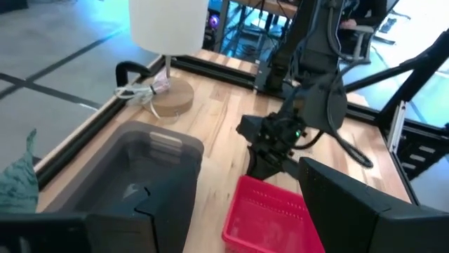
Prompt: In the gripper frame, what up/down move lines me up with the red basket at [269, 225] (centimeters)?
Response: down by 24.3 cm

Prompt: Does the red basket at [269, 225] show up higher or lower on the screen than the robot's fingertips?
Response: lower

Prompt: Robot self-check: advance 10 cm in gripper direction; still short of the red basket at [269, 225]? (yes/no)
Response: yes

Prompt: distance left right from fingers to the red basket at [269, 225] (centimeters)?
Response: right by 6.5 cm

